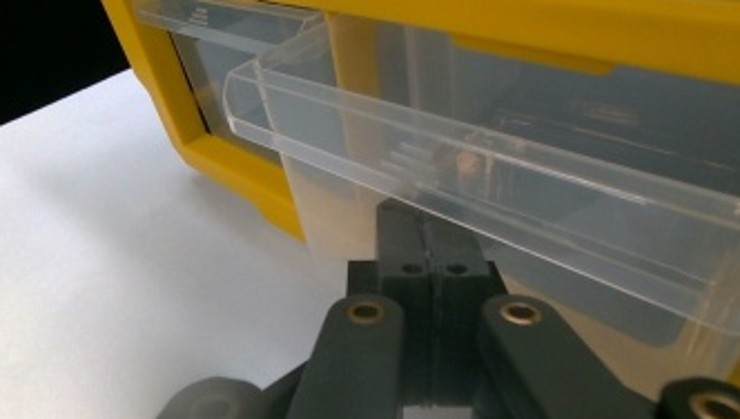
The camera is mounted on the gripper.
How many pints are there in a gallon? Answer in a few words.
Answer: Eight pints
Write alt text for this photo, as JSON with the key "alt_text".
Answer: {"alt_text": "A dark robotic gripper in front of a clear plastic drawer pulled out of a yellow-framed organiser on a white surface."}
How far are pixel [101, 348] and pixel [99, 333] from each other (millimeters)?
Answer: 9
Given pixel [99, 333] and pixel [166, 195], return the one farther from the camera.
Answer: pixel [166, 195]
what depth is the yellow organiser at [571, 27] at
In millimeters, please.
Answer: 96
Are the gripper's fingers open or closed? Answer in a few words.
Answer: Closed, fingers together
Pixel [101, 348] vs pixel [721, 324]: is the first one nearer the camera? Answer yes or no.
Answer: No.
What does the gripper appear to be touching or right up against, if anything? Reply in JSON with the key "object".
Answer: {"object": "clear plastic drawer"}
